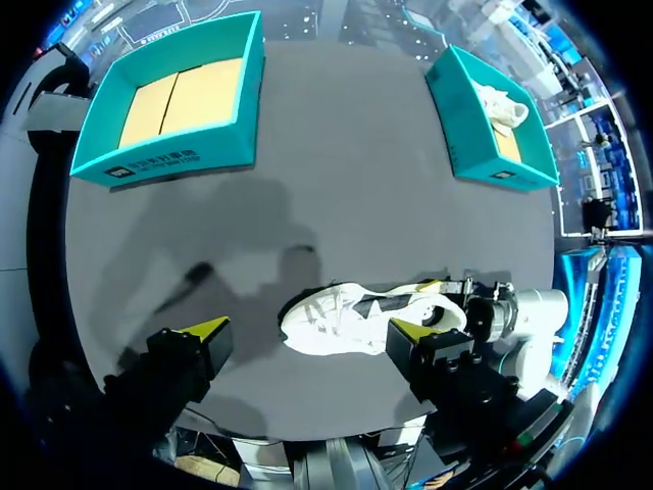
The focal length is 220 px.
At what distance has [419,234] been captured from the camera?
0.379 metres

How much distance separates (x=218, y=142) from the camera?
0.244 meters

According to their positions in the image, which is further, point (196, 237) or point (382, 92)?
point (382, 92)

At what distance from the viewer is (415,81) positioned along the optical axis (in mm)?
380

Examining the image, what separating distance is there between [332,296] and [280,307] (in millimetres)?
95

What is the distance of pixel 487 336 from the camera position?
0.773 feet

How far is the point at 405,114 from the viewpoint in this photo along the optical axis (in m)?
0.376

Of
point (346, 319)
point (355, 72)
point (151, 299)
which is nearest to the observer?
point (346, 319)

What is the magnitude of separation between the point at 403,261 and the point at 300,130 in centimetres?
30.6

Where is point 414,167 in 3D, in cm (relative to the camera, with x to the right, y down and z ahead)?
(18.8, -15.0, 37.8)

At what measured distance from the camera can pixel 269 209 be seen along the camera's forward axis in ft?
1.148

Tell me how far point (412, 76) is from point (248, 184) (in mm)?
477

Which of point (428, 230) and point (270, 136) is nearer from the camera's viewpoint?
point (270, 136)

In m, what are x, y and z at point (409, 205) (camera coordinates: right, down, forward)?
(0.170, -0.072, 0.376)

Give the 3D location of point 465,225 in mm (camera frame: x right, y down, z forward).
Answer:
(320, -42, 392)

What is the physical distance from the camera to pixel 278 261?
13.85 inches

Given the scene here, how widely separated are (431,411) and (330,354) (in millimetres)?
378

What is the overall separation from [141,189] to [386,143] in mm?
502

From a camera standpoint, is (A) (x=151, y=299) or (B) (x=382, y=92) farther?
(B) (x=382, y=92)

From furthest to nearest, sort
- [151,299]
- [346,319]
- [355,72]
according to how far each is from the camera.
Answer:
1. [355,72]
2. [151,299]
3. [346,319]

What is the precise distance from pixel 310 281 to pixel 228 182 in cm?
22.3

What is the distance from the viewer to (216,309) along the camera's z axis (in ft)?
1.117

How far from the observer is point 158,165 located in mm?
272
